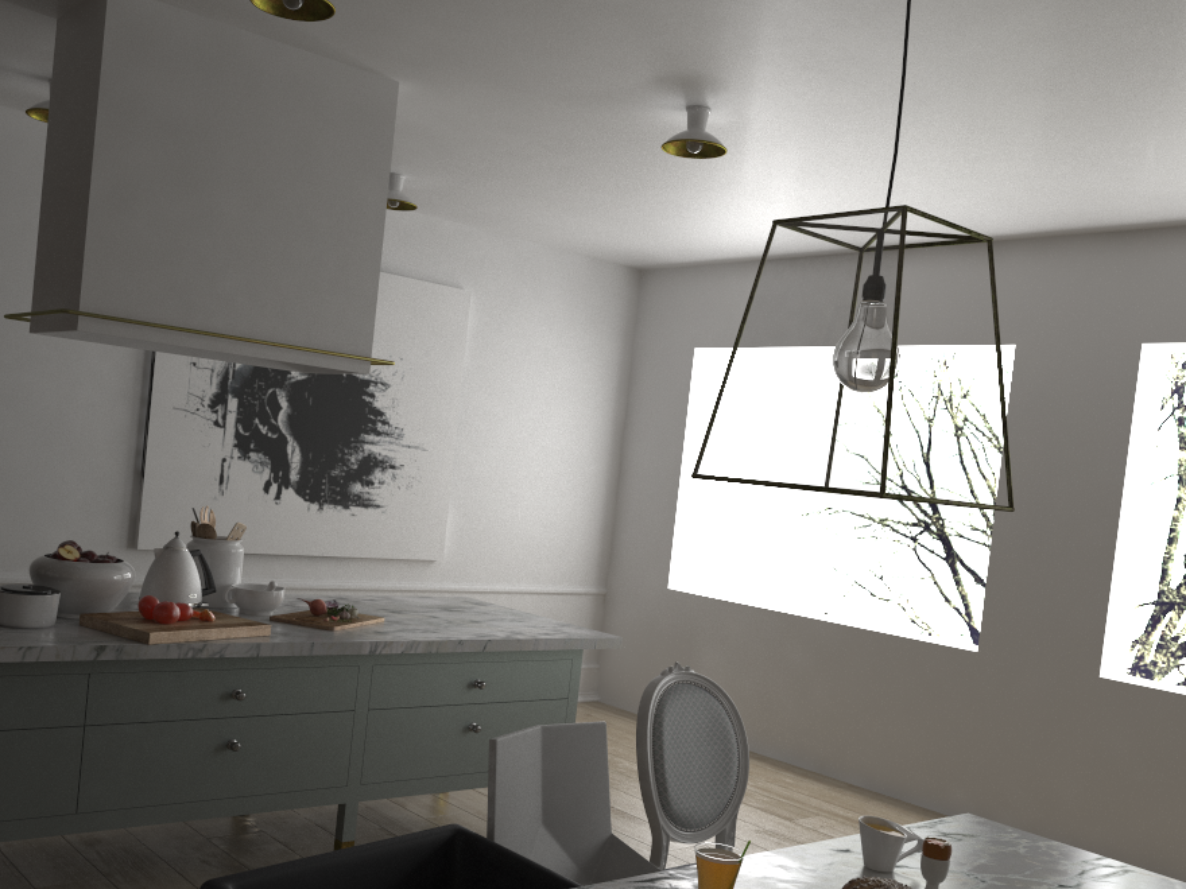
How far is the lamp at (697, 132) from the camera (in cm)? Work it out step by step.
Edges: (661, 148), (726, 148)
True size ≈ 19.5 cm
Size in the image = 726 − 661 = 65 px
Focal length ≈ 1200 px
Distance from the camera = focal length × true size ÷ size in the image = 1200 × 19.5 ÷ 65 = 360.0 cm
